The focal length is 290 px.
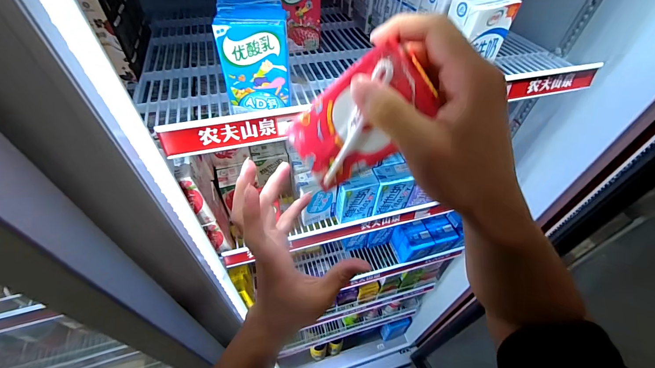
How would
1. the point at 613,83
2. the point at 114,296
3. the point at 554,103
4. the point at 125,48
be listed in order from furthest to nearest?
the point at 554,103 > the point at 613,83 > the point at 125,48 > the point at 114,296

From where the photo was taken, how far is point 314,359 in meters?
1.232

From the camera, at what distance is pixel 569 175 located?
49.5 cm

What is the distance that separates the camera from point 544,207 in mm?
548

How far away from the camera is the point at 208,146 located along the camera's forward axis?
316 mm

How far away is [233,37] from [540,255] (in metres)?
0.332

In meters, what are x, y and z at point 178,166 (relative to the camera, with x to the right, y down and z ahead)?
(-0.180, -0.022, 0.352)

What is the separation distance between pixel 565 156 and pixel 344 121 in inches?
19.19

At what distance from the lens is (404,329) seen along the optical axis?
4.302 feet

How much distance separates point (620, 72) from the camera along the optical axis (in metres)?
0.404

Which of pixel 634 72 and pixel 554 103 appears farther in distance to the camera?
pixel 554 103

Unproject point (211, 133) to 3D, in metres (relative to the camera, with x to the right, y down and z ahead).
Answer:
(-0.123, -0.054, 0.309)

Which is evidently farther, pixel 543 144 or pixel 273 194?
pixel 543 144

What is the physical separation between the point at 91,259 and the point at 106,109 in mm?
123

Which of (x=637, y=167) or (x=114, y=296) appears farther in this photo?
(x=637, y=167)

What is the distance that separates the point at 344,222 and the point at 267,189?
10.99 inches

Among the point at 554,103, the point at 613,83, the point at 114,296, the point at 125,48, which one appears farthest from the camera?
the point at 554,103

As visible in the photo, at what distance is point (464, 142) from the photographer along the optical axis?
0.543 ft

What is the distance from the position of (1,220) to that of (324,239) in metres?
0.429

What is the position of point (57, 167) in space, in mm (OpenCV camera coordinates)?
(-199, -12, 215)

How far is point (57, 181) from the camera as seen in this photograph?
218mm

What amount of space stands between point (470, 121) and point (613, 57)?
430 millimetres

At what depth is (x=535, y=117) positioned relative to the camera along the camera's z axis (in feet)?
1.757
